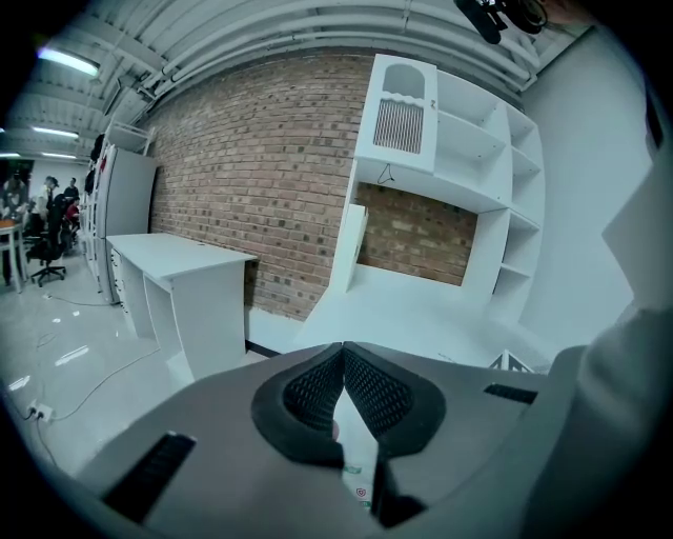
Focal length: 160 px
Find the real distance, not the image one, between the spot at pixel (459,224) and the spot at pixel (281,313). around 48.7 inches
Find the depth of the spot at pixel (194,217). around 38.4 inches
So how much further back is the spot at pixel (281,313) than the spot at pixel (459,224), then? around 8.9 inches
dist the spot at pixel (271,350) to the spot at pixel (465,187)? around 58.2 inches
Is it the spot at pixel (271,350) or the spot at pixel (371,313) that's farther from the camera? the spot at pixel (271,350)
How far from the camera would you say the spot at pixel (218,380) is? around 2.2 inches
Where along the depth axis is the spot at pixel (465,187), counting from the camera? around 19.2 inches
